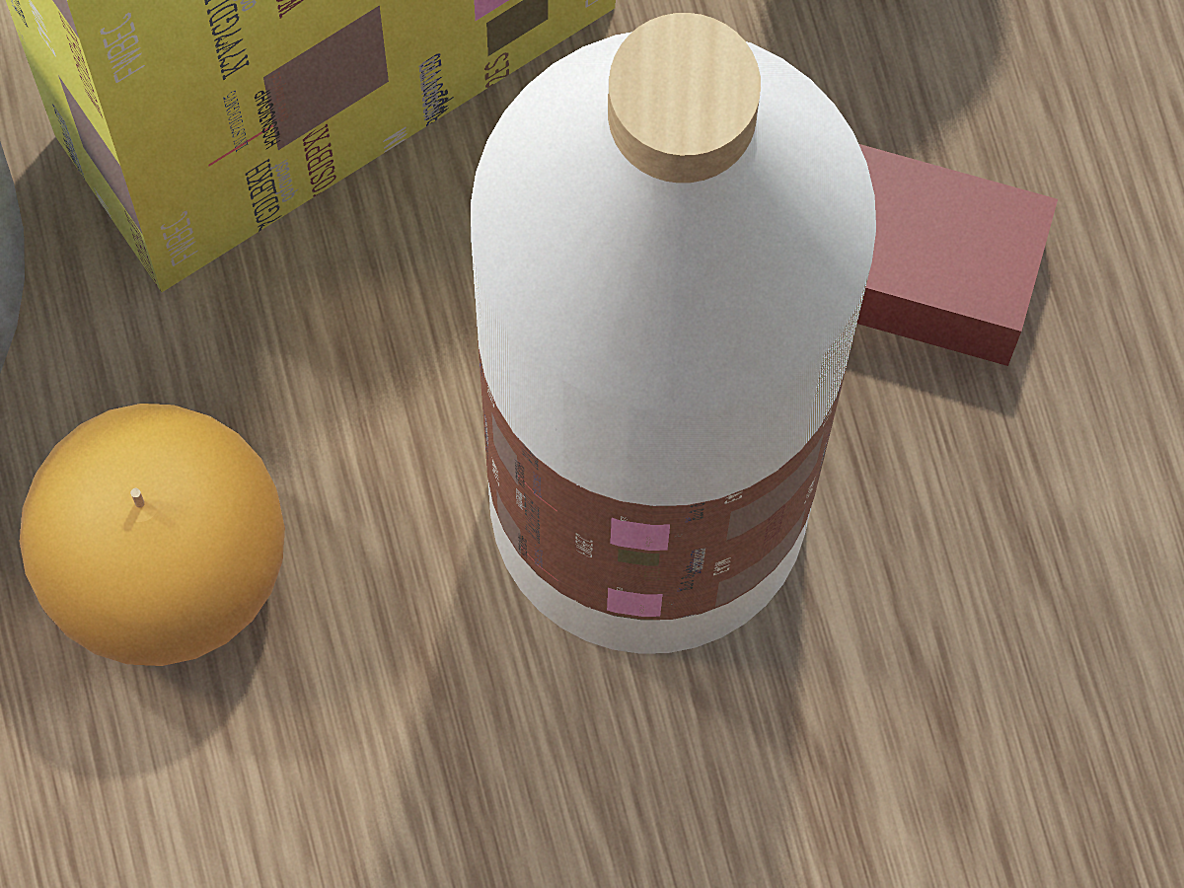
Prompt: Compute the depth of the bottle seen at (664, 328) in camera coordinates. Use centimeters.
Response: 78.5

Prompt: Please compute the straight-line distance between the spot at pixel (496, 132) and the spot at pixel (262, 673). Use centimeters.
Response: 25.4

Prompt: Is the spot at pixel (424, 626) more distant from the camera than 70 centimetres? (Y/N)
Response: Y

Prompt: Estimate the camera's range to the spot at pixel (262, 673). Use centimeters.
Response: 102.4

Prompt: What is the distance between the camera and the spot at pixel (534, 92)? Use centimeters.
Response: 81.4

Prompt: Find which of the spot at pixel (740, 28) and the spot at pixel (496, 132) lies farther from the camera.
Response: spot at pixel (740, 28)

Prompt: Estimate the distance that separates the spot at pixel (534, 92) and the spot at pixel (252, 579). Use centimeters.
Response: 21.7

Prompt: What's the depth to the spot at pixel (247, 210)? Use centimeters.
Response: 103.8

